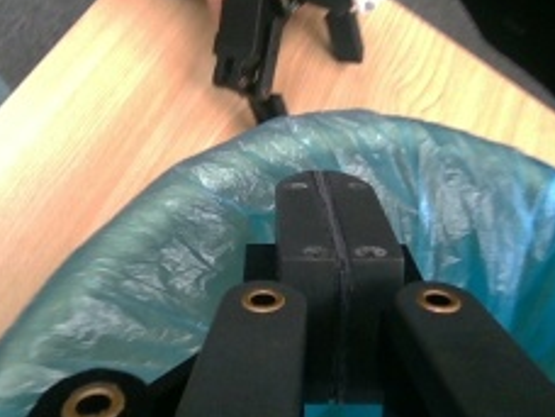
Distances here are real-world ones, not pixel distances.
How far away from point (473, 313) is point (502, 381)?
0.013 meters

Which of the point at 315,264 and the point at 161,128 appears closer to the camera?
the point at 315,264

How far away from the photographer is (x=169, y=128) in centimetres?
33.8

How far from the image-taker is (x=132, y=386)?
60 millimetres

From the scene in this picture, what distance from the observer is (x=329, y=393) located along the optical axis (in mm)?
87

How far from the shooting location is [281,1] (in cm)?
30.2

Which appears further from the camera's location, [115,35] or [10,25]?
[10,25]

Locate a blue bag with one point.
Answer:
(514,223)

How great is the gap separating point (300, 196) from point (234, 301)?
40mm

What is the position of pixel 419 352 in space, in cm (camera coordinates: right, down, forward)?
(1.7, 1.7, 6.4)

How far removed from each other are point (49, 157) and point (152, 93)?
0.077 meters

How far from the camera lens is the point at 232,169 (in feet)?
0.475

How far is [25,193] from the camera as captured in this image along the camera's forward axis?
295mm

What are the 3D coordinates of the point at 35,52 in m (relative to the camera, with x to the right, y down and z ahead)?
(-0.460, -0.296, 0.986)

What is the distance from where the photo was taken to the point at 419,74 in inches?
17.10

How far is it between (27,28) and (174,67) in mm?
800

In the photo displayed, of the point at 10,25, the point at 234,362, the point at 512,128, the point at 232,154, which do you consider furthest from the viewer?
the point at 10,25

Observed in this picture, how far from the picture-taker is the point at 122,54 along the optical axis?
1.129 feet
